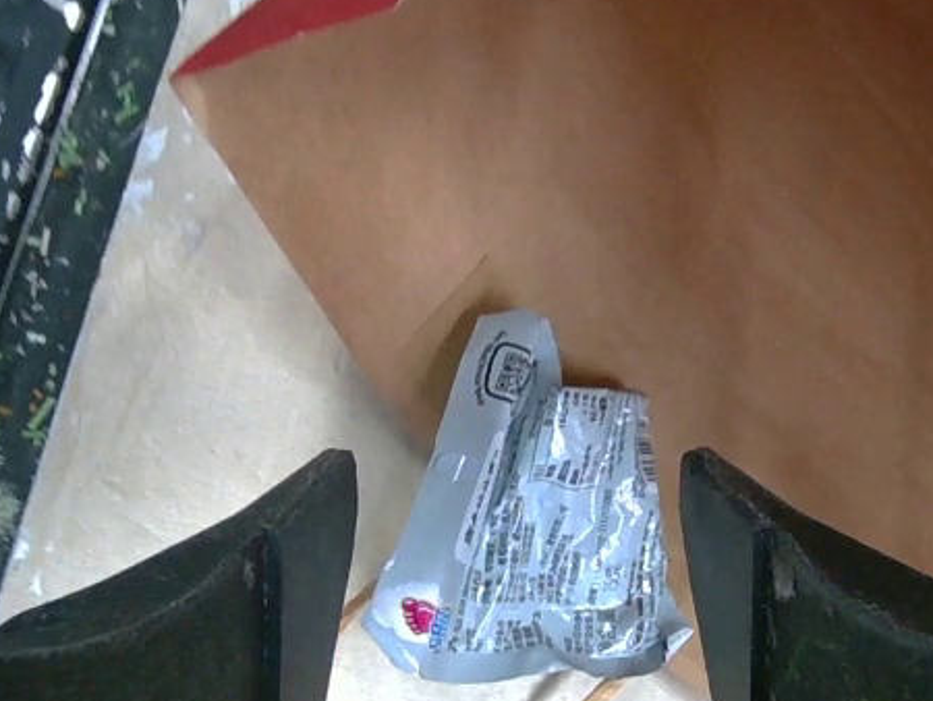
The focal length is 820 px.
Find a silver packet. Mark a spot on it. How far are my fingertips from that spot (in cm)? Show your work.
Where the fingertips would meet: at (517, 464), depth ≈ 15.0 cm
Silver packet: at (542, 534), depth ≈ 19.5 cm
Forward = object depth - fingertip depth = 19.5 - 15.0 = 4.5 cm
Right of the fingertips ≈ 0.5 cm
Down from the fingertips ≈ 2.1 cm
Total distance = sqrt(forward^2 + right^2 + down^2) = sqrt(4.5^2 + 0.5^2 + 2.1^2) = 5.0 cm
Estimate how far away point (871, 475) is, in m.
0.283
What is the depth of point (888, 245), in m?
0.297
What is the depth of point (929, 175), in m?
0.308
